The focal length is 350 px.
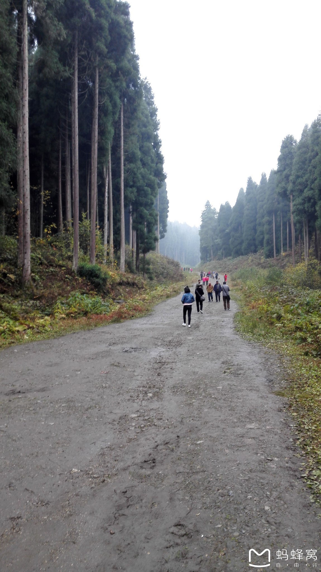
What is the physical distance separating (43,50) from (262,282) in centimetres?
2098

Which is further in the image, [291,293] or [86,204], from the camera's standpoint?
[86,204]

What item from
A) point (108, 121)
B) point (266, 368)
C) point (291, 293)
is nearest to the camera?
point (266, 368)

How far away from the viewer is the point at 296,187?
3850 cm

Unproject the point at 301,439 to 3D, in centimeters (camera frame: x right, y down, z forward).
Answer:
(174, 189, 435)

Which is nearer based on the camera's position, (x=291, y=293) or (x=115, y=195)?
(x=291, y=293)

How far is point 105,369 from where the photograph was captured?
7684mm

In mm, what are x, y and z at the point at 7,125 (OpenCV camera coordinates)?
(-6434, -6751, 14797)

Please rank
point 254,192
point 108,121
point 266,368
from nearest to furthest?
point 266,368 < point 108,121 < point 254,192

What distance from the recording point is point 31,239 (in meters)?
24.4

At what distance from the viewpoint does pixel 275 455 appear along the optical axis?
4.00 m

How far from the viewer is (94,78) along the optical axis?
818 inches

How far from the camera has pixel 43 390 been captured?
6355mm

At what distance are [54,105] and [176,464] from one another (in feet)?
76.4

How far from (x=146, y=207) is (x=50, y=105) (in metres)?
13.2

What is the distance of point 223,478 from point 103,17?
74.0 feet

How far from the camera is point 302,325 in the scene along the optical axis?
11031 millimetres

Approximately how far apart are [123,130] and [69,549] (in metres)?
29.3

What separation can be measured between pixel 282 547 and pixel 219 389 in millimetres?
3677

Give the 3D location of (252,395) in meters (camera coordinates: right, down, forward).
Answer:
(1.57, 1.86, 5.99)

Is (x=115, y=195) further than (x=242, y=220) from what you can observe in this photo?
No

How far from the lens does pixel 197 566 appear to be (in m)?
2.54

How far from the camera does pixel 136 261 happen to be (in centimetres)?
3581
